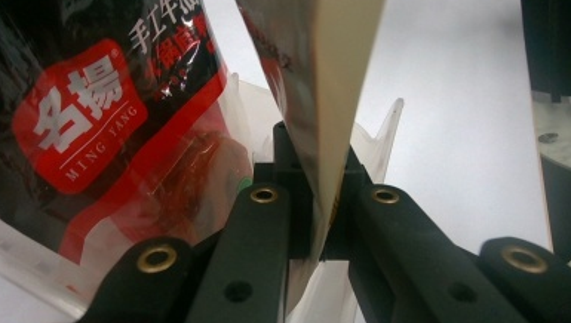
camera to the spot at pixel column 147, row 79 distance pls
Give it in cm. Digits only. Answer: 11.5
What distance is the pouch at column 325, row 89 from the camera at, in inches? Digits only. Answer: 2.7
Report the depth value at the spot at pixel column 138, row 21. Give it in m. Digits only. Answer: 0.107
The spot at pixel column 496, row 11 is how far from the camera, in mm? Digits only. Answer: 435
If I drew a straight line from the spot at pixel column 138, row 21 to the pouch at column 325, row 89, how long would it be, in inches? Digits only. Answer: 3.0
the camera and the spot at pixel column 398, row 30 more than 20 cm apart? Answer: yes
